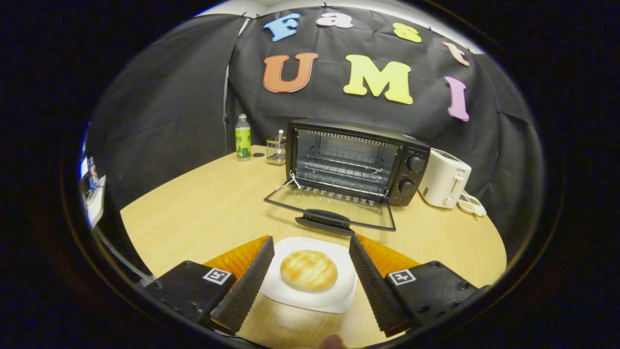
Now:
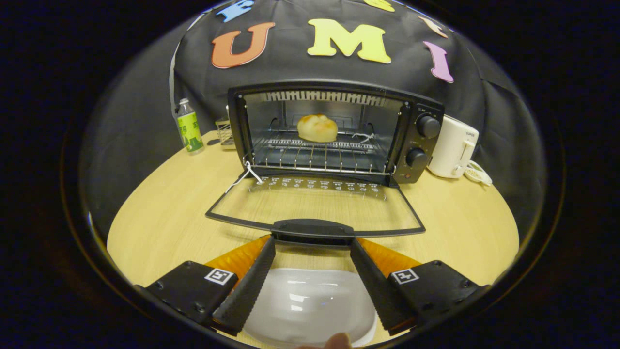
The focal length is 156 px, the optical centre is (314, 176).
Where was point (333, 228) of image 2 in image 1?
[337, 217]
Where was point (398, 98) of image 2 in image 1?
[395, 143]
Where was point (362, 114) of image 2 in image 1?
[378, 151]
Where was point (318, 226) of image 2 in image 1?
[330, 214]
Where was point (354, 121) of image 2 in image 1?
[371, 157]
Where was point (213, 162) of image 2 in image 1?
[258, 170]
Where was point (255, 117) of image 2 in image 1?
[300, 145]
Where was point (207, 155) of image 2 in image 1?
[253, 164]
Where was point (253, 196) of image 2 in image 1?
[290, 196]
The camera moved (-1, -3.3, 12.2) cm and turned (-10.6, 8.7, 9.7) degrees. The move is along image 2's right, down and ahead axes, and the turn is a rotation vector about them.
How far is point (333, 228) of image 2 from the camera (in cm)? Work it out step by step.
In image 1: (337, 217)
Lens distortion: too large to triangulate
Depth by eye ≈ 14.0 cm
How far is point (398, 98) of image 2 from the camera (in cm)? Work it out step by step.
In image 1: (395, 143)
Lens distortion: too large to triangulate
Depth by eye ≈ 16.4 cm
